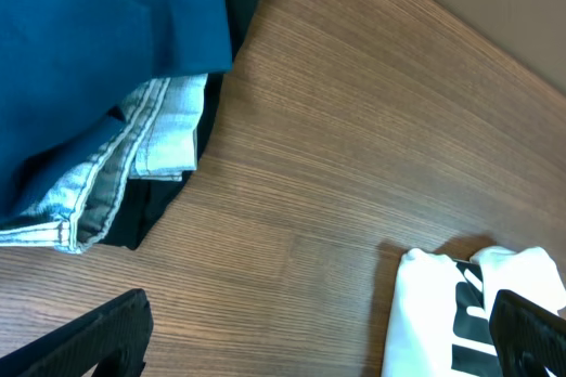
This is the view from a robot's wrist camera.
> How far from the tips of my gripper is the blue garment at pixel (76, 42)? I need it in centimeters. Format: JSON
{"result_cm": 14.5}
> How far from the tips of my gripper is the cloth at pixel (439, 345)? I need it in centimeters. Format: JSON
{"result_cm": 26.5}
